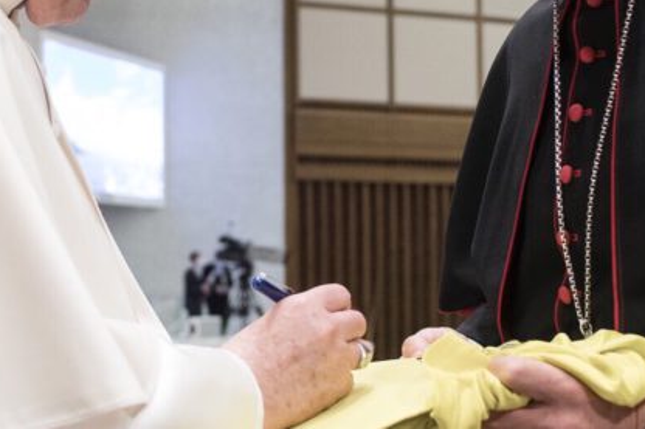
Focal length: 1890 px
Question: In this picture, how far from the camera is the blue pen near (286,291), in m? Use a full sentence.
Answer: From the lens, the blue pen near (286,291) is about 1.5 m away.

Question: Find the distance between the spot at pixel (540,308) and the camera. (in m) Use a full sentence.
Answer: The camera depth at the spot at pixel (540,308) is 1.6 m.

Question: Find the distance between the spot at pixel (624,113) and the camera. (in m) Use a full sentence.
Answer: The image puts the spot at pixel (624,113) at a depth of 1.5 m.

